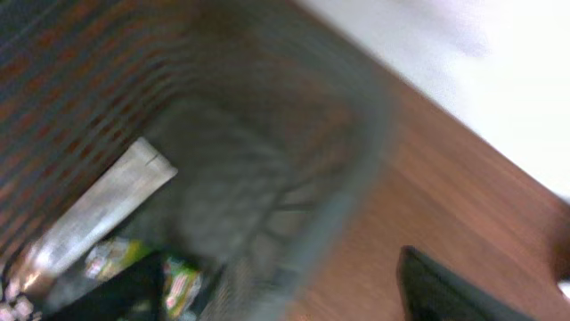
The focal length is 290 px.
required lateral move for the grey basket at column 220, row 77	Left
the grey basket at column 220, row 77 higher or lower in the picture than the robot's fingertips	Higher
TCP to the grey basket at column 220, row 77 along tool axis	17.1 inches
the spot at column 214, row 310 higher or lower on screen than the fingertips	Lower
